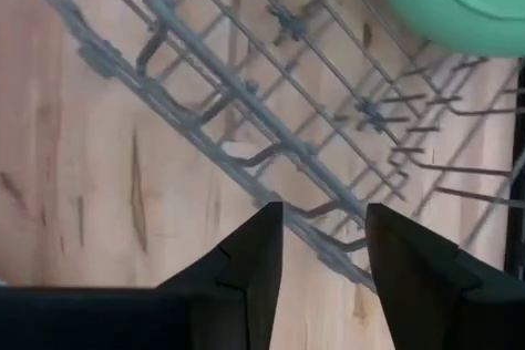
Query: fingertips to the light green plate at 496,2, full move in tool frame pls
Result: 139 millimeters to the right, 67 millimeters up and 188 millimeters forward
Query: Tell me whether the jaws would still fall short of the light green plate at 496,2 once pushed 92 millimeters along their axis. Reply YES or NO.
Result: YES
